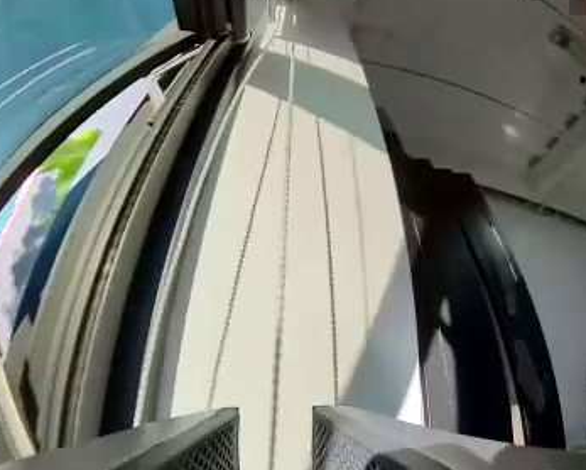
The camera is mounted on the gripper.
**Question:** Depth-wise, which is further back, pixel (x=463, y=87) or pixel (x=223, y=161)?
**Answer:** Pixel (x=463, y=87).

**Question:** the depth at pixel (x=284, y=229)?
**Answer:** 28.8 centimetres.

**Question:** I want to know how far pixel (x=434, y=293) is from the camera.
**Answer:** 32.4 centimetres.

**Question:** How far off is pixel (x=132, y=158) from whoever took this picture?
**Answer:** 24.8 centimetres.

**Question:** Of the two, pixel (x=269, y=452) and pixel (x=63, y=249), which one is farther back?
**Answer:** Pixel (x=63, y=249).

